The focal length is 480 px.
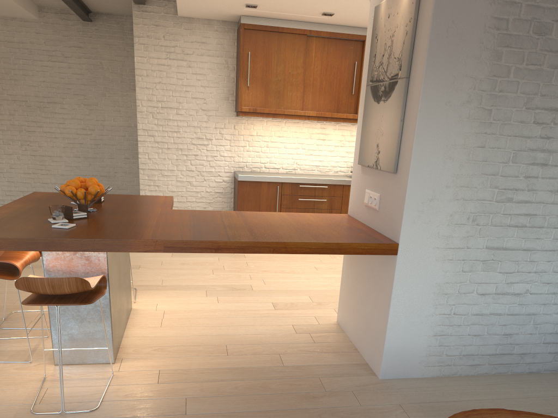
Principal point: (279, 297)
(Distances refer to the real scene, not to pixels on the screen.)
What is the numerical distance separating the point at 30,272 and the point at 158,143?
2.69 meters

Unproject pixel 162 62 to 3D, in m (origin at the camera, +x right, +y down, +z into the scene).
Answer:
(-1.53, -3.08, 6.24)

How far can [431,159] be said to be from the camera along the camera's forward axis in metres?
2.70

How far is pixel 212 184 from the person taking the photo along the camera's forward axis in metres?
6.87

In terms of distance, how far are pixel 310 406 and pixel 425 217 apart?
4.29 ft

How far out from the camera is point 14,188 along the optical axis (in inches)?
309

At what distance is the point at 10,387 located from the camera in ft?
9.16

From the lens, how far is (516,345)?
3.25 m

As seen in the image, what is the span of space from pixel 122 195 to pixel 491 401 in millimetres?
3240

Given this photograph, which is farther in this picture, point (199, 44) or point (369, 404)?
point (199, 44)

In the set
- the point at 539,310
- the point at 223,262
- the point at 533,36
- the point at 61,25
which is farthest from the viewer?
the point at 61,25

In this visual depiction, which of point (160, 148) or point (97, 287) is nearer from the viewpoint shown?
point (97, 287)

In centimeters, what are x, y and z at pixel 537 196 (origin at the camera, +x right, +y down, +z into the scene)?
(157, -61, 289)

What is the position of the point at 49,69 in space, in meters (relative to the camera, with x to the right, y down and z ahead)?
(-3.56, -3.53, 7.37)

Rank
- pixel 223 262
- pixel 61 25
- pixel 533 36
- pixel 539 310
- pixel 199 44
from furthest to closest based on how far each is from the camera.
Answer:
pixel 61 25 → pixel 199 44 → pixel 223 262 → pixel 539 310 → pixel 533 36

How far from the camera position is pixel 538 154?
2796 millimetres

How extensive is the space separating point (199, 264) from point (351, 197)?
2.34 m

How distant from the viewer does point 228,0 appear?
5.20 meters

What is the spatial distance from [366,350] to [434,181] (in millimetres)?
1256

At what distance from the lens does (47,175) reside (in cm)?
787

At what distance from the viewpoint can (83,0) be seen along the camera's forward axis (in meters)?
6.58

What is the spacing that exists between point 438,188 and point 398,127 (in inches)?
17.0

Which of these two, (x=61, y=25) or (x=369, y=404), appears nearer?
(x=369, y=404)
